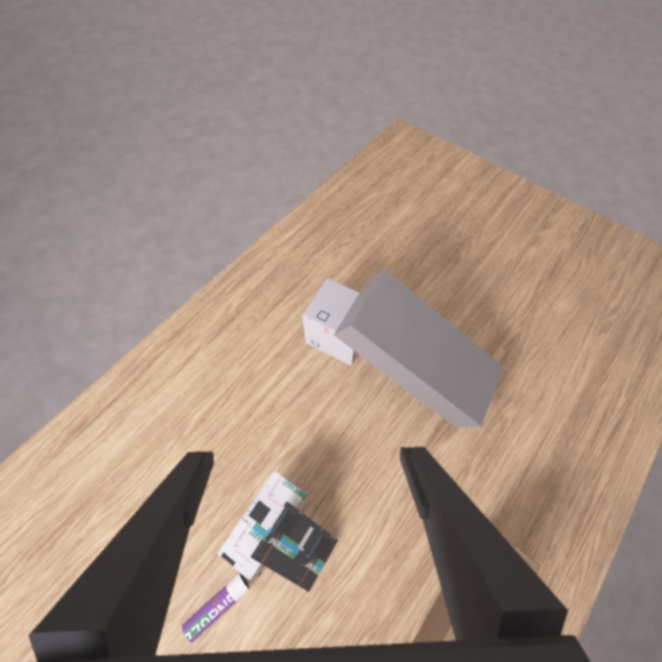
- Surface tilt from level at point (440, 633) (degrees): 89 deg
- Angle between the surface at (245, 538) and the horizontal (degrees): 0 deg
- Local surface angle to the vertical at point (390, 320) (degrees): 63 deg
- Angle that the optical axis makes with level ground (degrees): 62 deg
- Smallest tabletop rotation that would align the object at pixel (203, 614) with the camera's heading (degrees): 50 deg
